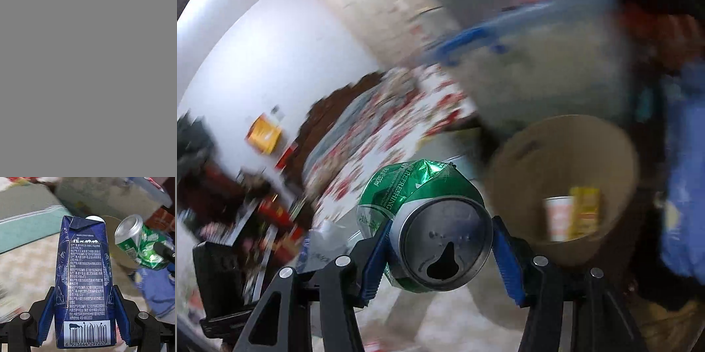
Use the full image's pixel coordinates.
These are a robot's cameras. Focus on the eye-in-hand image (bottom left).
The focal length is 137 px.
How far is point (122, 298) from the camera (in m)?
0.097
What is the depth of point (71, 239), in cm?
12.7
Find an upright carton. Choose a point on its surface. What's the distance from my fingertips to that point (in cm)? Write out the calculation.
Where the fingertips would meet: at (84, 293), depth ≈ 13.1 cm
Upright carton: at (84, 276), depth ≈ 11.1 cm
Forward = object depth - fingertip depth = 11.1 - 13.1 = -2.0 cm
Right of the fingertips ≈ 0.0 cm
Down from the fingertips ≈ -1.9 cm
Straight-line distance = √(forward² + right² + down²) = √((-2.0)² + 0.0² + (-1.9)²) = 2.8 cm
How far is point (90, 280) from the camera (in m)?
0.110
